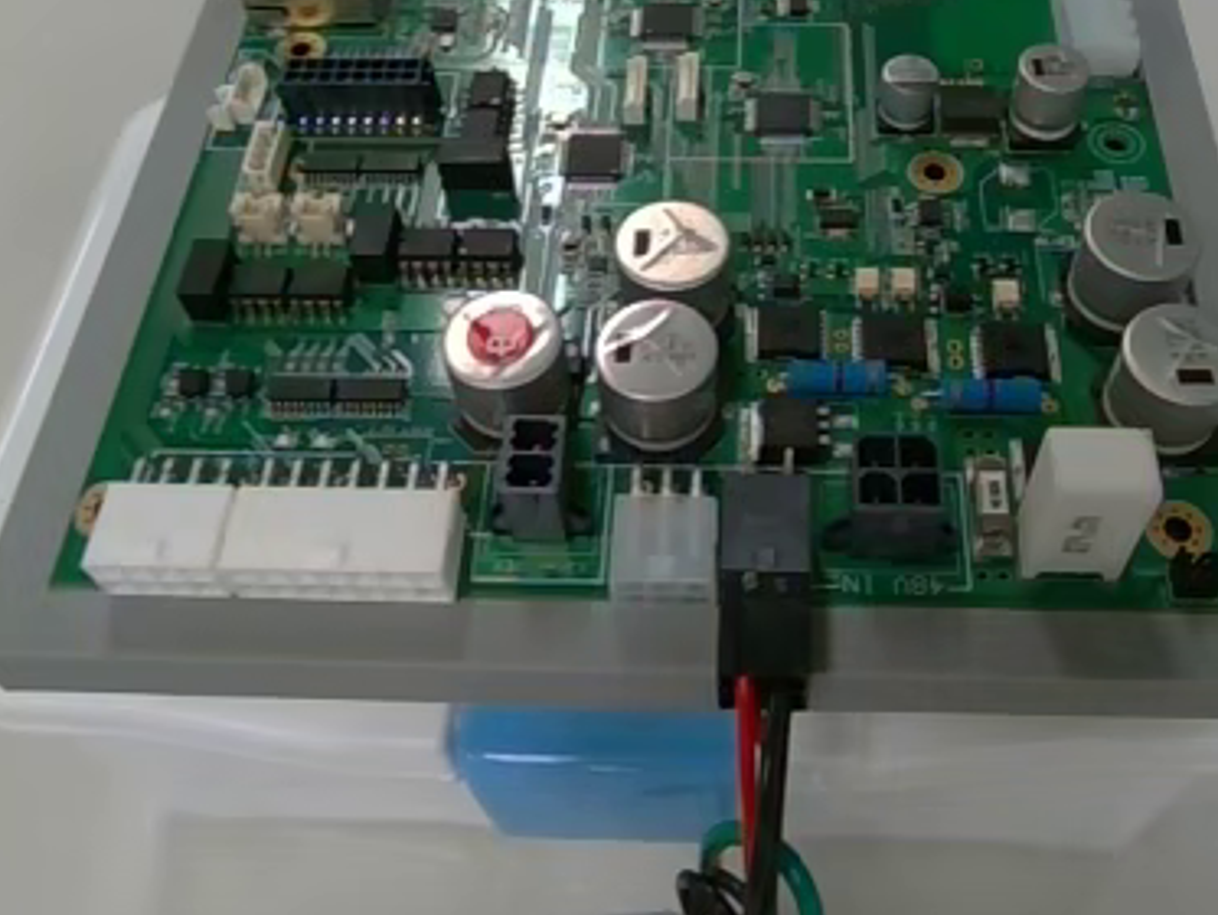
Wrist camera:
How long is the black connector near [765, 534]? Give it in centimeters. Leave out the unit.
3.0
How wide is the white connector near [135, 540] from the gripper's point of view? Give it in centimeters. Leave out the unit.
1.8
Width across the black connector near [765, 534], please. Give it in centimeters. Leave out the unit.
1.2
